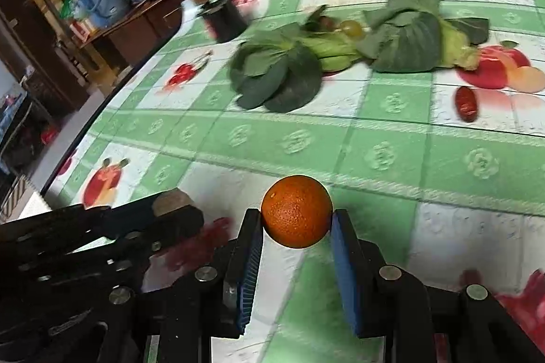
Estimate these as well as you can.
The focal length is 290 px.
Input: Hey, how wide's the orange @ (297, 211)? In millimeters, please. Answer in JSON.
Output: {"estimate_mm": 29}
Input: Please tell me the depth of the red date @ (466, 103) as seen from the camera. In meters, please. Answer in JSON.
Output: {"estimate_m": 0.175}
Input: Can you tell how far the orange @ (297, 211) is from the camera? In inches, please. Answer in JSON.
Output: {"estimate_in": 4.4}
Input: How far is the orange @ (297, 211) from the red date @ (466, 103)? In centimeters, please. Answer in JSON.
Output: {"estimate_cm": 14.7}
